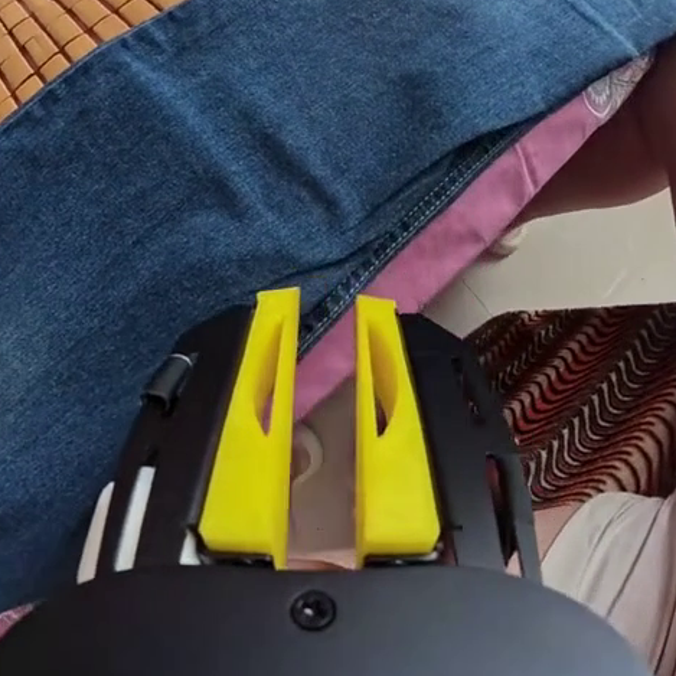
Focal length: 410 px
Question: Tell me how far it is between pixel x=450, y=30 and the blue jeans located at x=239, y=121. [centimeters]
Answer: 15.9 centimeters.

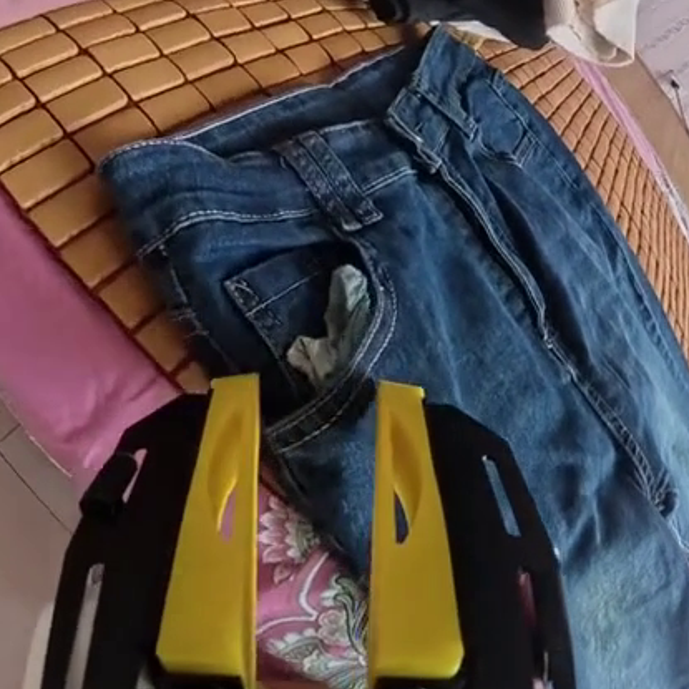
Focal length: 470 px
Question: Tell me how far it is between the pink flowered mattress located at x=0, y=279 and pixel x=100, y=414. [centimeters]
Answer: 7.8 centimeters.

